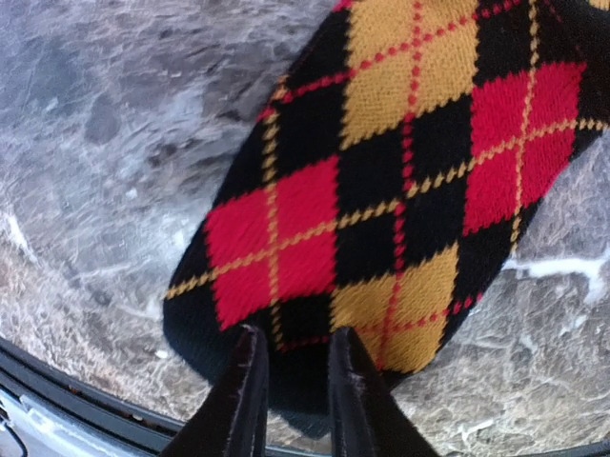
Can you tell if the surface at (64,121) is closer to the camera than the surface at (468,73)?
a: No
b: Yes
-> a
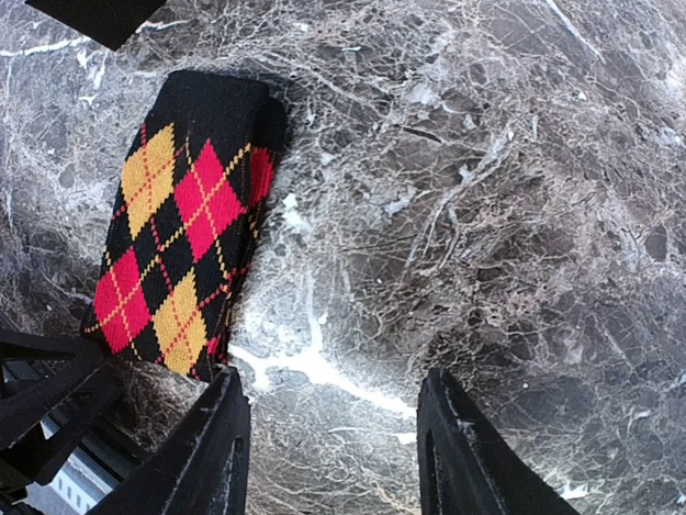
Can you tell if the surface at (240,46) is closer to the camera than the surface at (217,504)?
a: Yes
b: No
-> b
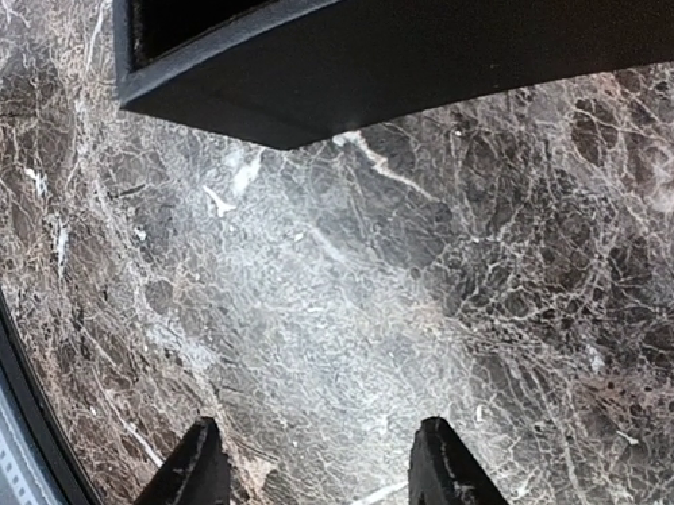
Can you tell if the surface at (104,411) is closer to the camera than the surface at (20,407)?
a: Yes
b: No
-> a
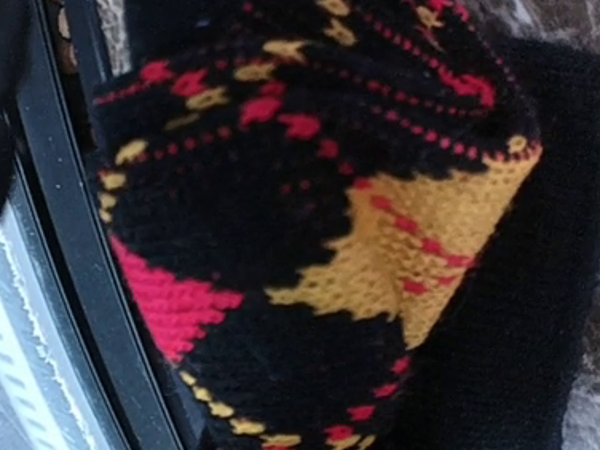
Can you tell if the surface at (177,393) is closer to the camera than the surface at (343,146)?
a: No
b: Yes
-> a
